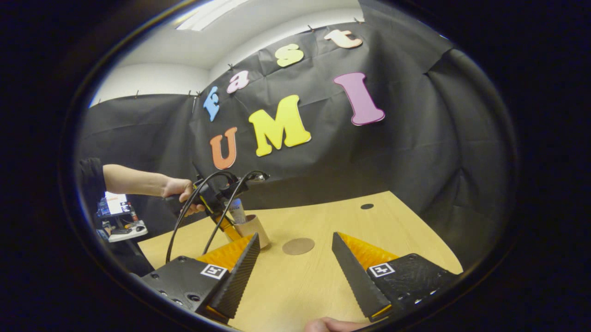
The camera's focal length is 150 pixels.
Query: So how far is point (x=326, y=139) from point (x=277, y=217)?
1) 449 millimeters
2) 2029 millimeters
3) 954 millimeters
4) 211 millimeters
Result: 1
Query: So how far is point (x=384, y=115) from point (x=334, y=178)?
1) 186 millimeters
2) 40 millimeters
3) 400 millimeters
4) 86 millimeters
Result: 3
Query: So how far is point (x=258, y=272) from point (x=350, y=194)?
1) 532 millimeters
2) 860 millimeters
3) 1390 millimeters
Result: 1
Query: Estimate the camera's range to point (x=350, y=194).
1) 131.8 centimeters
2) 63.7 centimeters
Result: 2
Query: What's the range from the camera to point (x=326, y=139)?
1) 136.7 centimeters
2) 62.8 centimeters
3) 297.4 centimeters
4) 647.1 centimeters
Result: 2
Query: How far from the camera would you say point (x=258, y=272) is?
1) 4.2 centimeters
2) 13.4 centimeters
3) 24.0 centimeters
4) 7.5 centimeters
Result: 3
